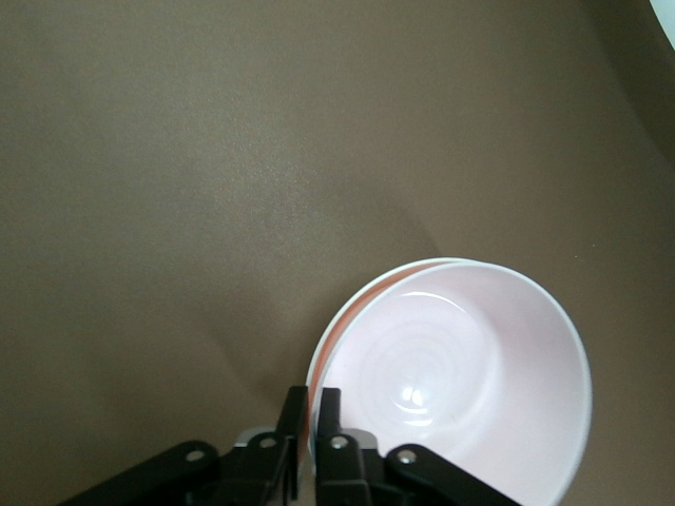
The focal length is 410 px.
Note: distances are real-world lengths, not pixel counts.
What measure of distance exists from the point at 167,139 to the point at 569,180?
8.22 inches

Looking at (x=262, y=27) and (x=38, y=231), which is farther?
(x=262, y=27)

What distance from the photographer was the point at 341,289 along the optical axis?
0.20 metres

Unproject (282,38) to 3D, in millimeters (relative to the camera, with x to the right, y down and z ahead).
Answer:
(-27, -103, 190)

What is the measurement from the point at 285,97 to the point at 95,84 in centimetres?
8.1

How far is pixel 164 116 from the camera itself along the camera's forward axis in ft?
0.59

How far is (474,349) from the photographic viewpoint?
18.5 centimetres

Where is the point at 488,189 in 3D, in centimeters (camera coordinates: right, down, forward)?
(7.8, -3.6, 21.4)

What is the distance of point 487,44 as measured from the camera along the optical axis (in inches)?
8.45

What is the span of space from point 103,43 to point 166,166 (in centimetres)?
5.7

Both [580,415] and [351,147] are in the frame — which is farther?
[351,147]

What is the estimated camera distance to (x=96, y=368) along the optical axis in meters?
0.17

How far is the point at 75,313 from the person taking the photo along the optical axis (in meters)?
0.17

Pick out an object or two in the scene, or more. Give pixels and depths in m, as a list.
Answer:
- white bowl (335, 335): 0.165 m

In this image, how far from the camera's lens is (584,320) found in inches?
8.97

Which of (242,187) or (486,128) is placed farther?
(486,128)

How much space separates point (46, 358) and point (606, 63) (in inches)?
12.62

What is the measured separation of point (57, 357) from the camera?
0.17 meters
